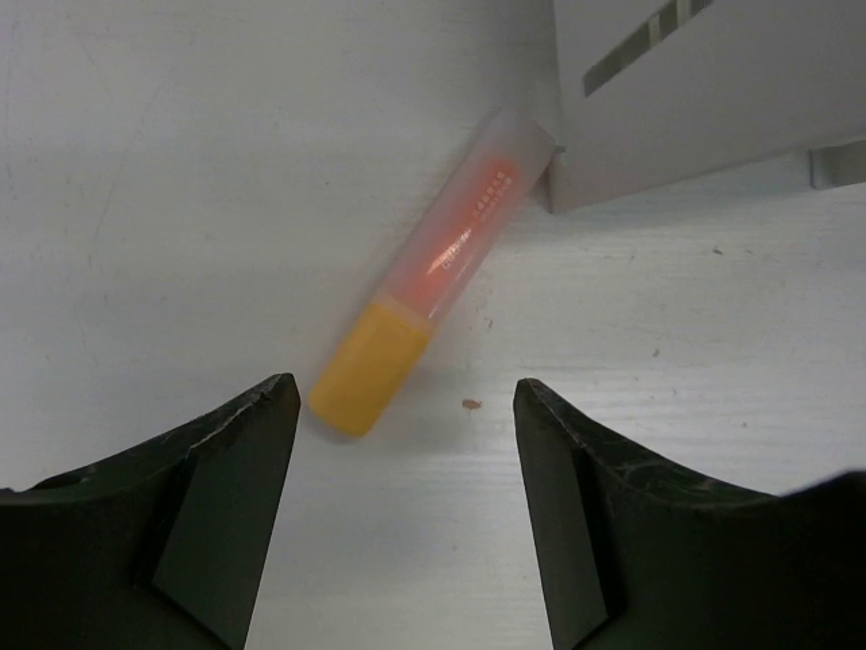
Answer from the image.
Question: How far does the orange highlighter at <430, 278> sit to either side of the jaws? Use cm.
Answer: right: 0.8 centimetres

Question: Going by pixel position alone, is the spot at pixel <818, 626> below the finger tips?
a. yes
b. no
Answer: a

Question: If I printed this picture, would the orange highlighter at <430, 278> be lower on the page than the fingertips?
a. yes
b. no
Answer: b

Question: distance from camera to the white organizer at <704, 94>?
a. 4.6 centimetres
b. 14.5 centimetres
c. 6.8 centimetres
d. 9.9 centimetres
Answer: d

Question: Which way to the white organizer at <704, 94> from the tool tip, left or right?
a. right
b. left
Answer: a

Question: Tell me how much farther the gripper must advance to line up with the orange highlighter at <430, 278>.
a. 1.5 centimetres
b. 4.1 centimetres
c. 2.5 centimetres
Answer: b

